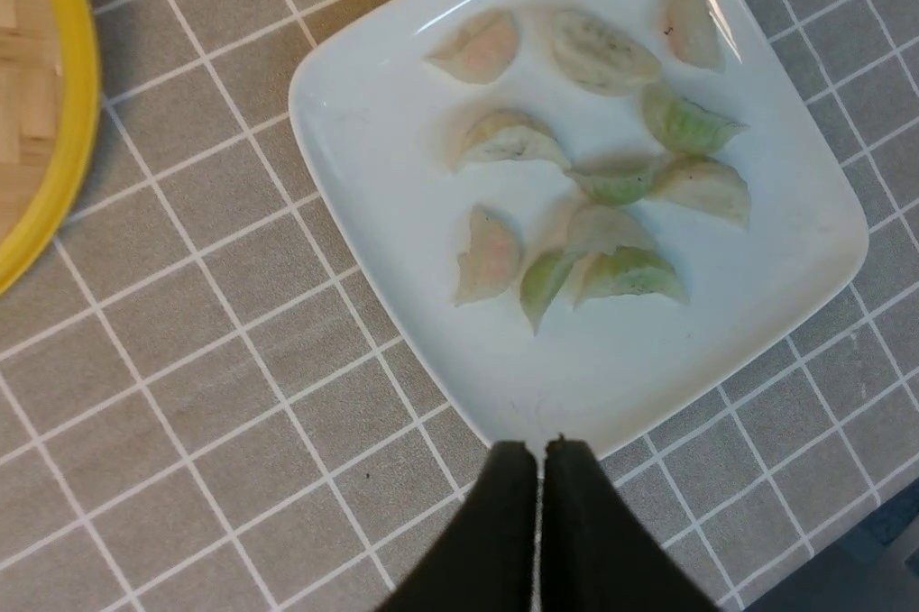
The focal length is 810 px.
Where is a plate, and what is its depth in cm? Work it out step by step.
Pixel: (623, 358)
Edges: (379, 297), (779, 63)
Size in pixels = sqrt((779 - 379)^2 + (297 - 63)^2) = 463 px
Physical size ≈ 23.7 cm
Depth = focal length * physical size / size in pixels = 810 * 23.7 / 463 = 41.5 cm
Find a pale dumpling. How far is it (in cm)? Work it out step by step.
Pixel: (474, 56)
Edges: (453, 76), (514, 19)
Size in pixels = sqrt((514 - 453)^2 + (76 - 19)^2) = 83 px
Physical size ≈ 4.2 cm
Depth = focal length * physical size / size in pixels = 810 * 4.2 / 83 = 41.0 cm
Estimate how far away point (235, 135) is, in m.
0.381
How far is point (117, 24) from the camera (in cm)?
37.4
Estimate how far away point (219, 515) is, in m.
0.366
